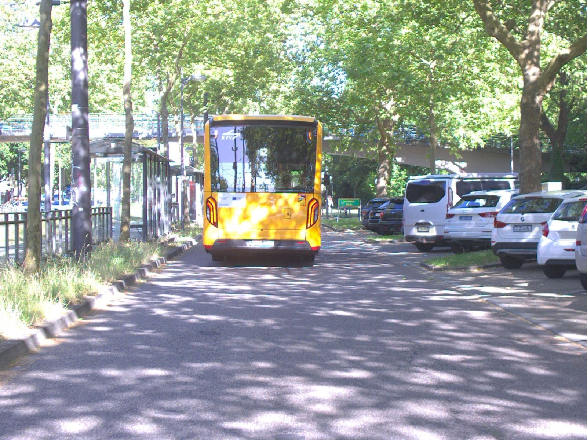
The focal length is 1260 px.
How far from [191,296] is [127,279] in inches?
70.3

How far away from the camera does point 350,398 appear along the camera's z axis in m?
9.40

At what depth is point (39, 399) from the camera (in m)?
9.21

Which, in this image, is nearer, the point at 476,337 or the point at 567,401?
the point at 567,401

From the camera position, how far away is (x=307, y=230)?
86.0ft

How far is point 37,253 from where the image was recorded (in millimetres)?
17651

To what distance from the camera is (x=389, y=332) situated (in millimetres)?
13947

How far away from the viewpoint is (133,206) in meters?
29.7

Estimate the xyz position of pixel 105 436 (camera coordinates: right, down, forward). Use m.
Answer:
(-1.17, 1.33, 7.80)

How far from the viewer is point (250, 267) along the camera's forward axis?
2569cm

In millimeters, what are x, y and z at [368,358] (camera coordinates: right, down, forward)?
(694, 1277, 11703)

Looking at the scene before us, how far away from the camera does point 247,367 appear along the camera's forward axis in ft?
35.7

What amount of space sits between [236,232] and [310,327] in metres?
12.1

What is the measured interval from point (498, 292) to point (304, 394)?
1015cm

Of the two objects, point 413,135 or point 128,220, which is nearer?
point 128,220

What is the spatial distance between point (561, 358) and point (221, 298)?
7198mm

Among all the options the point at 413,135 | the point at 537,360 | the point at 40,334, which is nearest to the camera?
the point at 537,360

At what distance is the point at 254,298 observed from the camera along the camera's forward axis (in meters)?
18.1

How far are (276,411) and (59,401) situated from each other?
1.65 metres

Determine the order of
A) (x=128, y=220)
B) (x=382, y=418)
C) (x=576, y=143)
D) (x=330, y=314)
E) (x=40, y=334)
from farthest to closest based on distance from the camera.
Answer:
(x=576, y=143), (x=128, y=220), (x=330, y=314), (x=40, y=334), (x=382, y=418)

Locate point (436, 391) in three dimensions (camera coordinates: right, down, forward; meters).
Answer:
(1.13, 1.34, 9.91)

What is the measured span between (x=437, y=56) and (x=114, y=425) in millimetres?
41501
